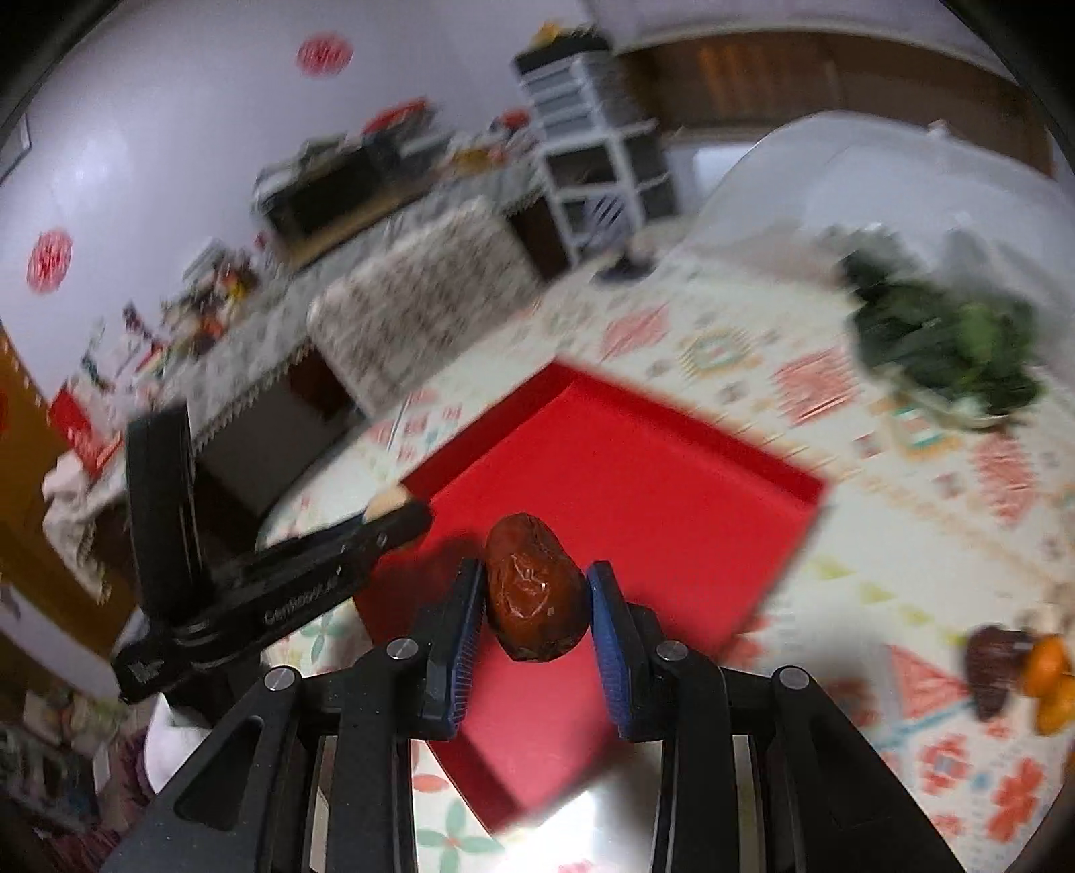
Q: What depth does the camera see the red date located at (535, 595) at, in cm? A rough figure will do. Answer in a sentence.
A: From where the picture was taken, the red date located at (535, 595) is about 10 cm away.
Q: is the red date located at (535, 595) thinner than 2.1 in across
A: Yes
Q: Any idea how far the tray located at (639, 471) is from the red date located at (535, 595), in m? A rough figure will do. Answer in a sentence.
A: distance from the tray located at (639, 471) to the red date located at (535, 595) is roughly 0.18 m
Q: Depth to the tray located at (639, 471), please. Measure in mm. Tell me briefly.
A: The depth of the tray located at (639, 471) is 264 mm.
